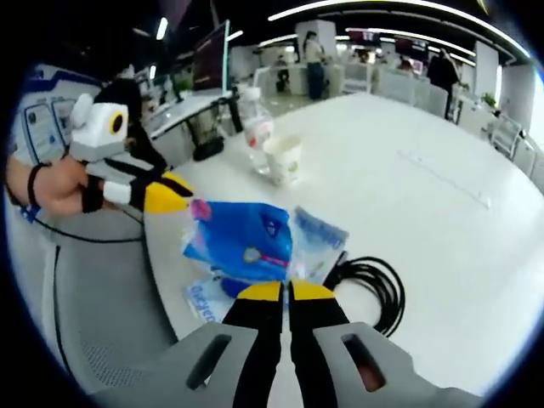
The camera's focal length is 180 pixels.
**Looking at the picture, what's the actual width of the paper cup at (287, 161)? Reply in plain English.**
Just about 5.4 centimetres.

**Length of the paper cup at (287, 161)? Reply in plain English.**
It measures roughly 8.8 centimetres.

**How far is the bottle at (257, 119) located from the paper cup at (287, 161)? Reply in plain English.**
Estimated: 9.4 centimetres.

